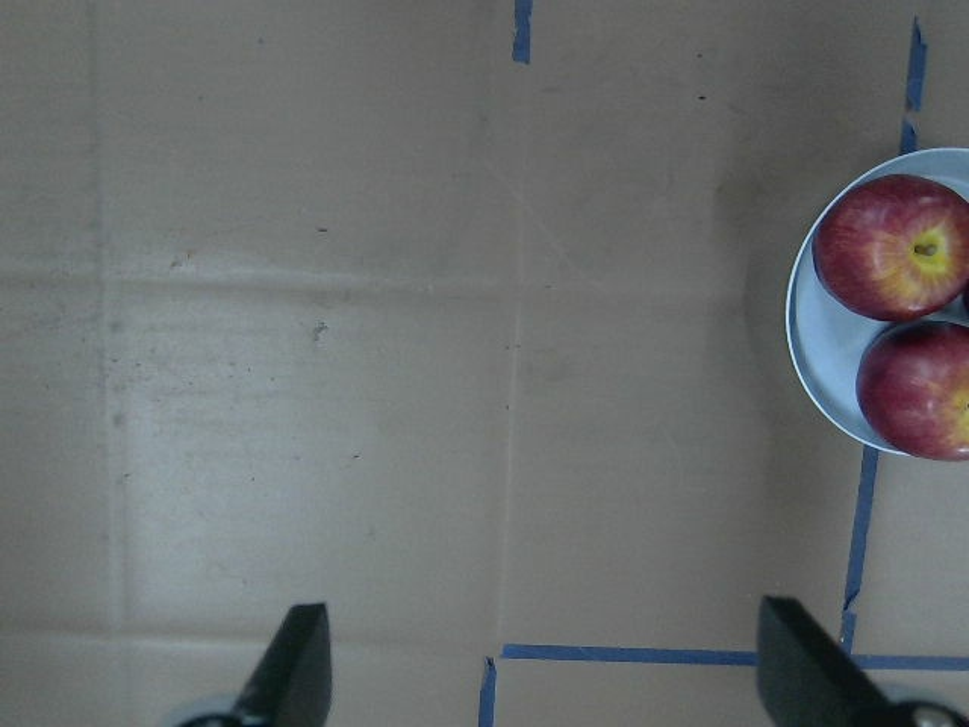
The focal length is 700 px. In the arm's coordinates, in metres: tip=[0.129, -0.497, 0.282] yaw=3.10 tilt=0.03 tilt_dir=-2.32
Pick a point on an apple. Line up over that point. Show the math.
Apple: at (889, 249)
Going straight down, the gripper lands at: (501, 422)
Offset right in the picture ≈ 0.199 m
Offset up in the picture ≈ 0.097 m
Picture right, in the arm's axes = (cos(yaw), sin(yaw)) = (cos(3.10), sin(3.10)) = (-0.999, 0.042)
Picture up, in the arm's axes = (-sin(yaw), cos(yaw)) = (-0.042, -0.999)
Move = offset right * picture right + offset up * picture up = 0.199 * (-0.999, 0.042) + 0.097 * (-0.042, -0.999) = (-0.203, -0.089) m
New position = tip + move = (0.129, -0.497) + (-0.203, -0.089) = (-0.074, -0.586) m
Length of the move = sqrt((-0.203)^2 + (-0.089)^2) = 0.222 m
Already lined up (within 0.02 m)? 0.222 >= 0.02, so no
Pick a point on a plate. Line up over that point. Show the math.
Plate: at (828, 336)
Going straight down, the gripper lands at: (501, 422)
Offset right in the picture ≈ 0.201 m
Offset up in the picture ≈ 0.049 m
Picture right, in the arm's axes = (cos(yaw), sin(yaw)) = (cos(3.10), sin(3.10)) = (-0.999, 0.042)
Picture up, in the arm's axes = (-sin(yaw), cos(yaw)) = (-0.042, -0.999)
Move = offset right * picture right + offset up * picture up = 0.201 * (-0.999, 0.042) + 0.049 * (-0.042, -0.999) = (-0.203, -0.041) m
New position = tip + move = (0.129, -0.497) + (-0.203, -0.041) = (-0.074, -0.538) m
Length of the move = sqrt((-0.203)^2 + (-0.041)^2) = 0.207 m
Already lined up (within 0.02 m)? 0.207 >= 0.02, so no
